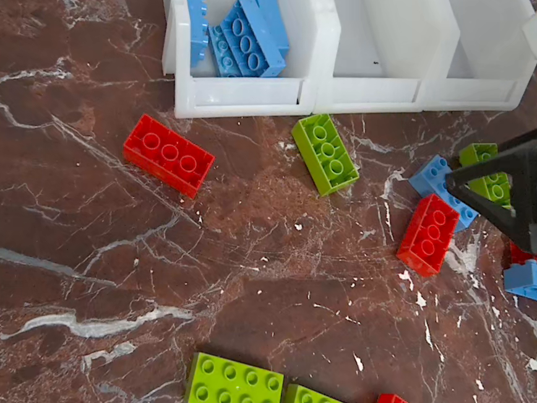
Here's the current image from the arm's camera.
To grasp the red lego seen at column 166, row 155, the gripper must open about 0.037 m.
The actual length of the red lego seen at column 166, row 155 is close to 0.065 m.
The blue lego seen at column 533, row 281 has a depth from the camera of 0.372 m.
